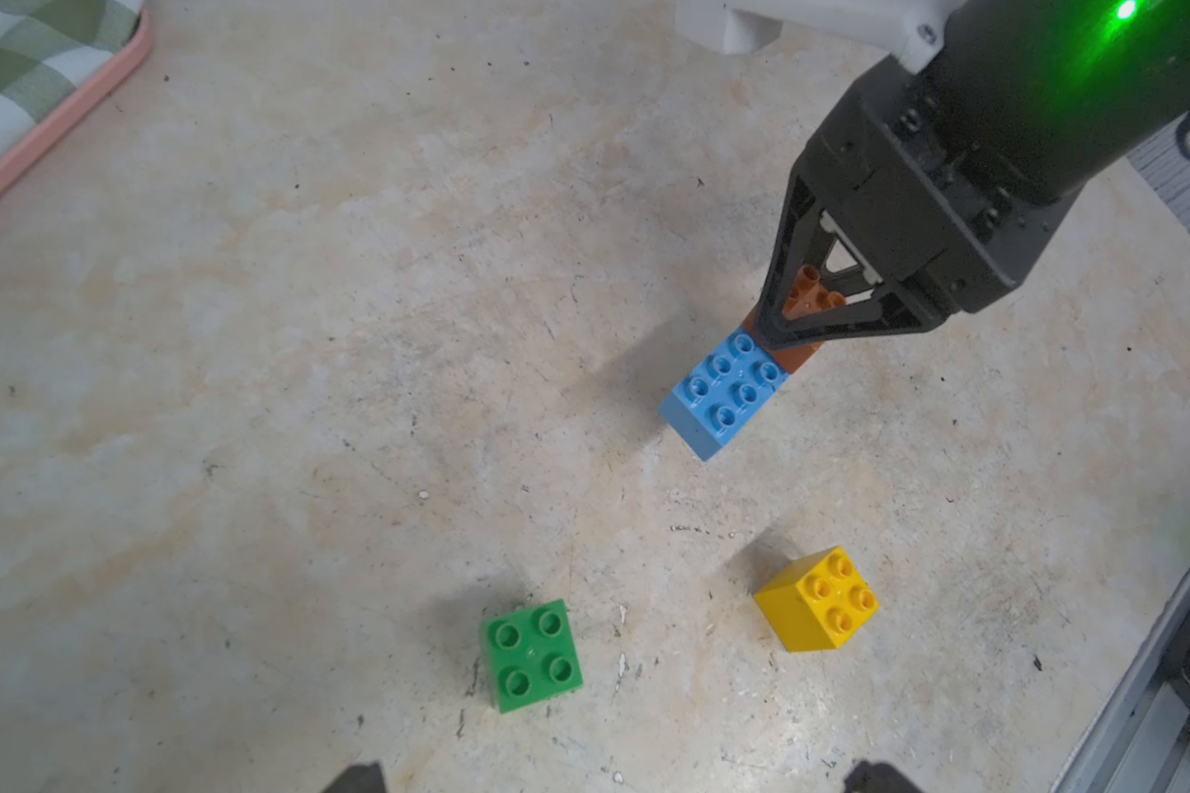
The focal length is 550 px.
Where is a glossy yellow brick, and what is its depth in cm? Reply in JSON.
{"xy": [818, 600], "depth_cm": 24.0}
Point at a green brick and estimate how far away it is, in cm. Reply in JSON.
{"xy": [532, 655], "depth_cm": 20.2}
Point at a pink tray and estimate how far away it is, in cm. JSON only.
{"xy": [43, 143], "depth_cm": 23.7}
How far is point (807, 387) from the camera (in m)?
0.323
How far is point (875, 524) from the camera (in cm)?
30.8
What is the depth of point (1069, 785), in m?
0.294
